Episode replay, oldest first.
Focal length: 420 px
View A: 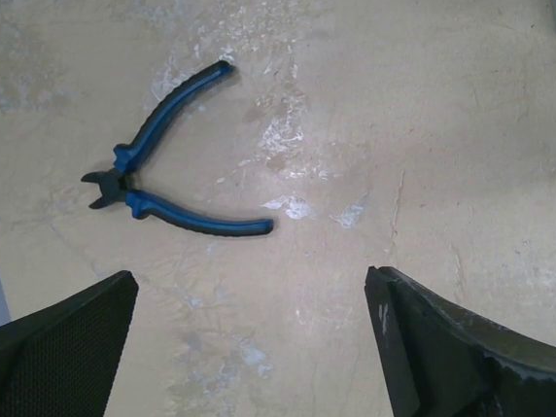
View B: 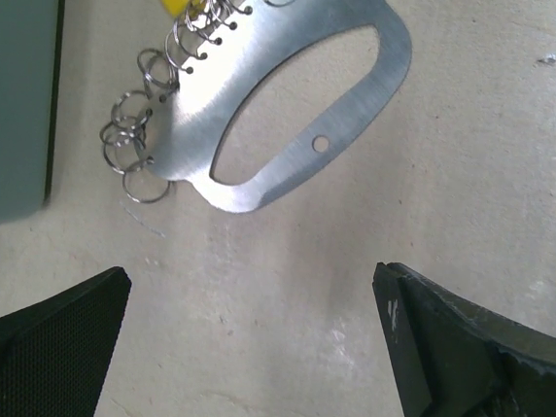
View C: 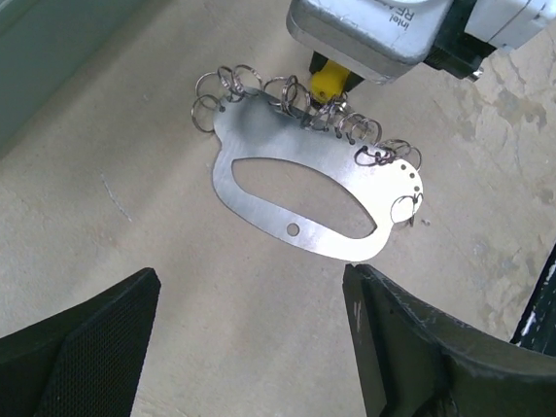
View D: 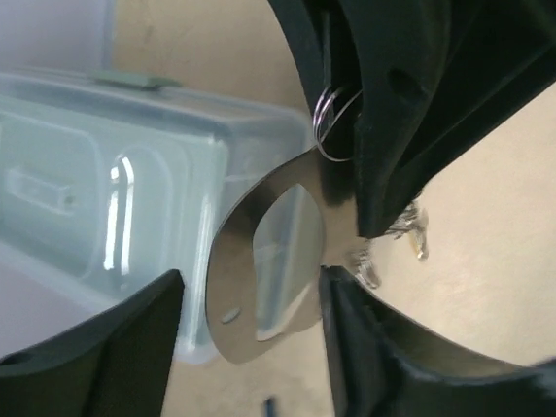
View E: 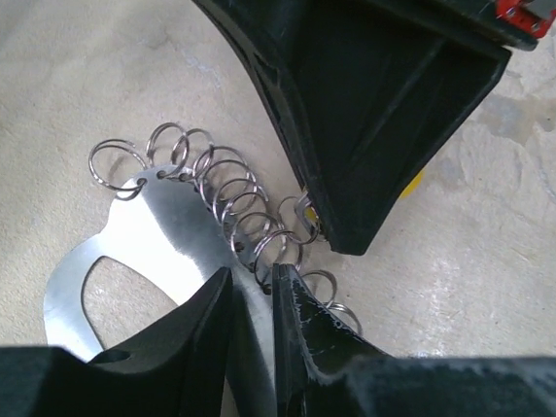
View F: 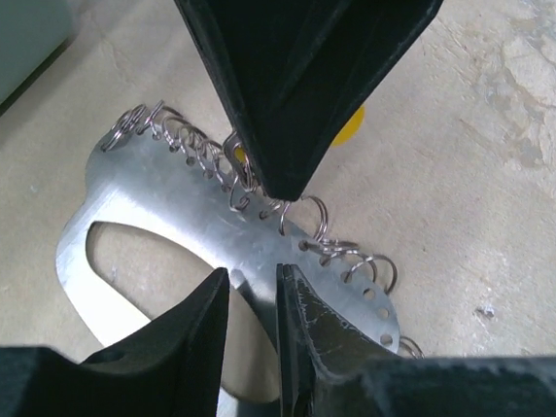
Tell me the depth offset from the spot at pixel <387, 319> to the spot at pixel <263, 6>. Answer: -5.5 cm
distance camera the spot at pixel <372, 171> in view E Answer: 13.0 cm
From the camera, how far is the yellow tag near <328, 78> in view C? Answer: 27.1 cm
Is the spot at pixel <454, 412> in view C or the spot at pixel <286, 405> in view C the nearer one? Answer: the spot at pixel <454, 412> in view C
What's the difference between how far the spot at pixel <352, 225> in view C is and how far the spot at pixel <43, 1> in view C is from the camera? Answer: 10.8 cm
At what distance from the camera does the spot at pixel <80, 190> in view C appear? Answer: 24.2 cm
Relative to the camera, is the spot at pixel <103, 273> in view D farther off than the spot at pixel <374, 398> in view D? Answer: yes
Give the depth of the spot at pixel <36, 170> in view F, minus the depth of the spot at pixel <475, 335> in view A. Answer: 10.7 cm
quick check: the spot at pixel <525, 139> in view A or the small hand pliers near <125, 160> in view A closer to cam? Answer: the spot at pixel <525, 139> in view A
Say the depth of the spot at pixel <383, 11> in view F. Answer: 10.9 cm
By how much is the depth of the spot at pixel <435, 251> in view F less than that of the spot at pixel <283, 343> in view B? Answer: 3.2 cm
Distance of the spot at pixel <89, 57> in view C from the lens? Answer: 25.5 cm
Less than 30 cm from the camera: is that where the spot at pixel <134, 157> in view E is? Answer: yes
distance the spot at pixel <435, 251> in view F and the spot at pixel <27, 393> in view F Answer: 16.8 cm
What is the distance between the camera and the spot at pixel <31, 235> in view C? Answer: 23.3 cm
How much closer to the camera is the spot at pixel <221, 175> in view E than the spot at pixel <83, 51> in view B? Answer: 4.9 cm
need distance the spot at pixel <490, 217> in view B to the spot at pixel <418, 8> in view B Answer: 9.7 cm
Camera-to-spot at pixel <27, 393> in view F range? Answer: 3.2 cm
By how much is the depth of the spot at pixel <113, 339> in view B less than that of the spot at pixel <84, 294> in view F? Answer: 4.5 cm
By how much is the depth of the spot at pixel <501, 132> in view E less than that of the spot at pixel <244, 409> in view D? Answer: 38.4 cm
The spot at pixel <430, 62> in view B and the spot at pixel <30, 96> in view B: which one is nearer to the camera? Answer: the spot at pixel <430, 62> in view B
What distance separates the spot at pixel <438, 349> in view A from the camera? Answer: 9.6 cm
